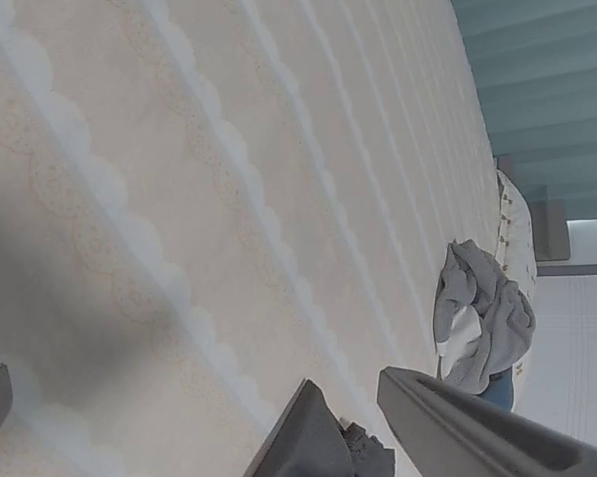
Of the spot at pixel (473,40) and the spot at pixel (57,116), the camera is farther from the spot at pixel (473,40).
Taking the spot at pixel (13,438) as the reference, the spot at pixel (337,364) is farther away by 20.1 centimetres.
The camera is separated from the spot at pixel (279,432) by 24.5 centimetres.
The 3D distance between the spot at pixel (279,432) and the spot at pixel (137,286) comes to 14.4 centimetres.
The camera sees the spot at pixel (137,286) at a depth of 15.9 centimetres.
